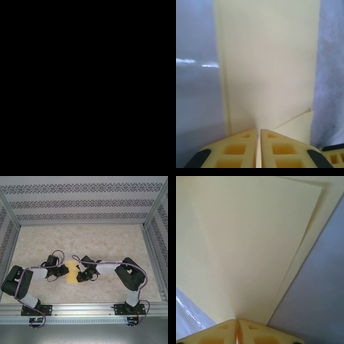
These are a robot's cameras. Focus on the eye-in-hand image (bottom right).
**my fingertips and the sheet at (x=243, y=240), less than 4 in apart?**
yes

